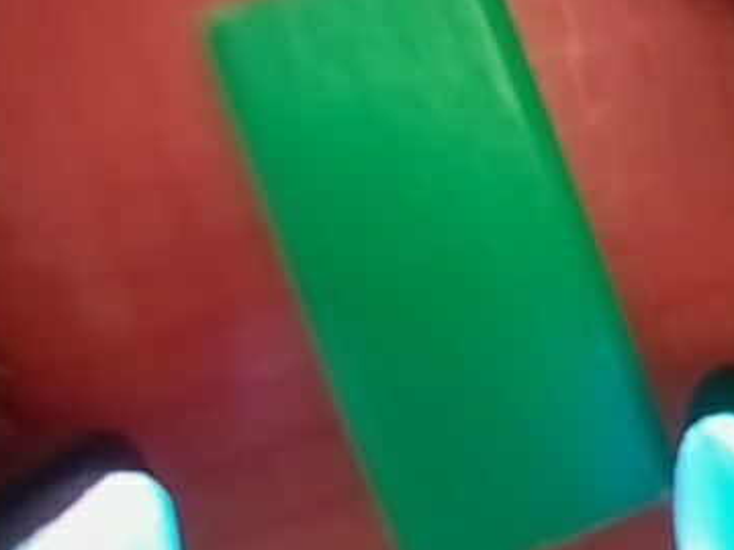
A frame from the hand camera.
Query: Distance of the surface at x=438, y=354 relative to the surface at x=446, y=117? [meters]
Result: About 0.022 m.
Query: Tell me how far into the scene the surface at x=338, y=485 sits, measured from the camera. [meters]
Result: About 0.084 m.
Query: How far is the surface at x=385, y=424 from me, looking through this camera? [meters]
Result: About 0.064 m.
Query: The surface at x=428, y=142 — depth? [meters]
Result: About 0.060 m.
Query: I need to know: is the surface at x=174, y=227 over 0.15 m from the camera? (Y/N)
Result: N.
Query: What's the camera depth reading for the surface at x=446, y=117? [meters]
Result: About 0.060 m.
